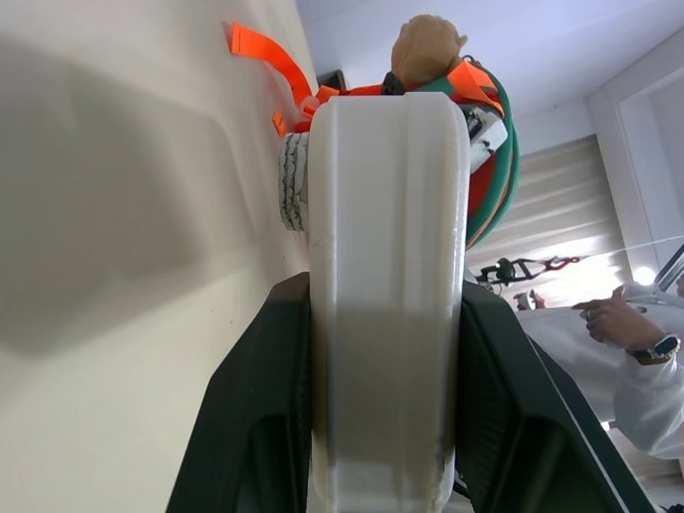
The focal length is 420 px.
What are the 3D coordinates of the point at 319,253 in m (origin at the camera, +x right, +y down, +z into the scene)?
(-0.004, -0.001, 0.073)

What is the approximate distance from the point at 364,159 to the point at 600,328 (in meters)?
1.066

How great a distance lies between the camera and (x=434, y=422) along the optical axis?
0.073 meters

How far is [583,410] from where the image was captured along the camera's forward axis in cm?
6.0

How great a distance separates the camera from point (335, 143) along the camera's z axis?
7.4 centimetres

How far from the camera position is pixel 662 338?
2.833 ft

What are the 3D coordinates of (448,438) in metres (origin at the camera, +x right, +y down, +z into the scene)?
(0.019, 0.032, 0.074)

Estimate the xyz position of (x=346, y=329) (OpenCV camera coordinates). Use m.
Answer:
(0.001, 0.012, 0.073)

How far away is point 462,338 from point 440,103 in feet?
0.135

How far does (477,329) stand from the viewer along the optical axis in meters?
0.068

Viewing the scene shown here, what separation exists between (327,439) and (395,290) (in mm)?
30

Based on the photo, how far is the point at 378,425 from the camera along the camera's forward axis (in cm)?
7.5

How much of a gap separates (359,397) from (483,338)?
24 mm

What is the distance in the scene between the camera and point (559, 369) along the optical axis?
2.53 inches

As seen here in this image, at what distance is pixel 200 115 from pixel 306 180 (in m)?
0.149

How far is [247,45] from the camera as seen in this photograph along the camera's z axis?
283mm

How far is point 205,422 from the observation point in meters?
0.061
